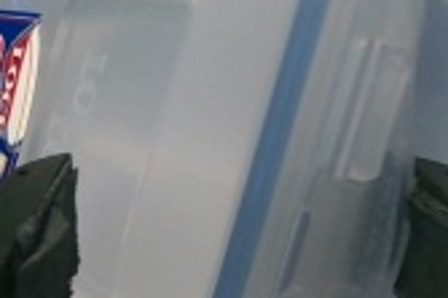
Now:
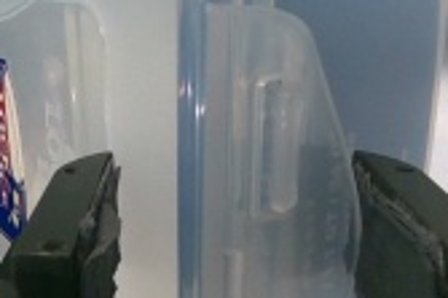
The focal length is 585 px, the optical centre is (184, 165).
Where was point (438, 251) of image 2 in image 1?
on the gripper
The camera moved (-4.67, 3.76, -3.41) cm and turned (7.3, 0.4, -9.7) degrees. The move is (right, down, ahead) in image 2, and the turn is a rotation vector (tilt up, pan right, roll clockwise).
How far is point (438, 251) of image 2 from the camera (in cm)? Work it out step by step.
Same point in image 1: it moves with the camera, so can't triangulate
Depth ~ 7.2 cm
